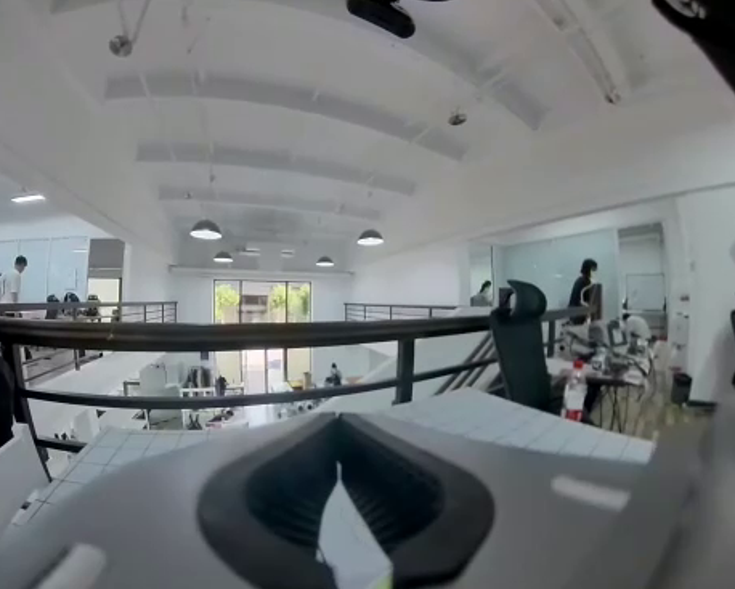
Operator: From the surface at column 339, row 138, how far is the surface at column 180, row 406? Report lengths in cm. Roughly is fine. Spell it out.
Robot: Three hundred seventy-two centimetres
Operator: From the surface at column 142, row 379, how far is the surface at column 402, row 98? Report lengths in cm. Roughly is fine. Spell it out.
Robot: Six hundred seventy-two centimetres
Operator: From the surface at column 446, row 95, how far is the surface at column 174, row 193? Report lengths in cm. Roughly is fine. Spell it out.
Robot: Four hundred sixty-two centimetres
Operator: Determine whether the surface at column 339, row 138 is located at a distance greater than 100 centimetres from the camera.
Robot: Yes
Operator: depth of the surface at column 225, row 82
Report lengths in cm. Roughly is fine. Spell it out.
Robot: One hundred ninety-three centimetres
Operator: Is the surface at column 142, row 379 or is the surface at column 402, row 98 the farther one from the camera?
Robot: The surface at column 142, row 379
